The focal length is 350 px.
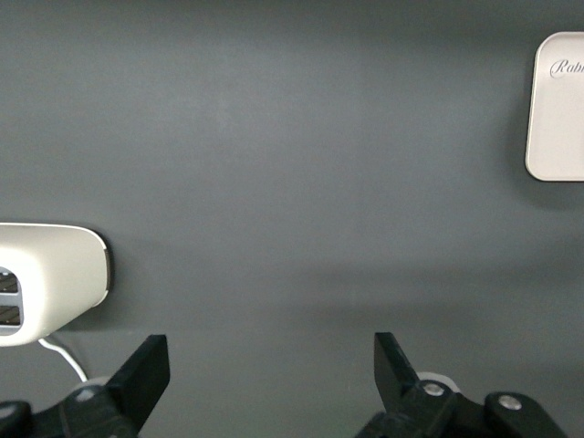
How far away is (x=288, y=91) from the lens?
1.796ft

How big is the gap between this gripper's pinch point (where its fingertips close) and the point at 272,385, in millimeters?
505

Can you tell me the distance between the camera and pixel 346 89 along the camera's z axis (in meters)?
0.55

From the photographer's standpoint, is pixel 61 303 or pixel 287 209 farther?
pixel 287 209

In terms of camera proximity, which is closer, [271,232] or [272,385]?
[271,232]

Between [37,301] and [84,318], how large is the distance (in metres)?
0.19

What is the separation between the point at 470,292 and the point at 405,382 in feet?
1.80

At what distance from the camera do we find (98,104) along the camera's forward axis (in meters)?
0.55

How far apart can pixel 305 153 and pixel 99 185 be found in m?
0.33

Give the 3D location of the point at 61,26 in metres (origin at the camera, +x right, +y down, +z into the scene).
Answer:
(-0.354, -0.297, 0.532)

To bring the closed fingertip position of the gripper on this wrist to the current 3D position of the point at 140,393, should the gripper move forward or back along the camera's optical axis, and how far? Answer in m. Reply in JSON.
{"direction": "back", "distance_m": 0.040}

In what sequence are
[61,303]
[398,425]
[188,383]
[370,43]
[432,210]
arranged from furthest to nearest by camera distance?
[188,383] > [432,210] > [370,43] > [61,303] > [398,425]

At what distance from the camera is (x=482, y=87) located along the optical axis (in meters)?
0.55

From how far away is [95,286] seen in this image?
0.54 metres

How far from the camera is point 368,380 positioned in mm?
616

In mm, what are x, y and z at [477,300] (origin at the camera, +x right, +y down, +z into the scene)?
(310, 132, 596)

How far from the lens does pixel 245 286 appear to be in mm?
591

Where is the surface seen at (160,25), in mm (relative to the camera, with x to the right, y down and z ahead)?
(-205, -300, 532)

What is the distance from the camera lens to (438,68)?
0.54m

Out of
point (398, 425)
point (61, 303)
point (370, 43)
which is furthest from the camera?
point (370, 43)

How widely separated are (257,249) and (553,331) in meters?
0.53

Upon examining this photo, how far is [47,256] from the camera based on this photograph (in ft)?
1.47

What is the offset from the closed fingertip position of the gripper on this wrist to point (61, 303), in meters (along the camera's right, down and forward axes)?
(-0.297, 0.044, 0.297)

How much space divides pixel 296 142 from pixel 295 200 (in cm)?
9.1

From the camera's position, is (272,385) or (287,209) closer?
(287,209)

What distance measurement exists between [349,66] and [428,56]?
0.12 meters

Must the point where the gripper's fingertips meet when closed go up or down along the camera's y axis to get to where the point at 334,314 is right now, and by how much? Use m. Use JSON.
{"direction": "down", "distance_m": 0.093}
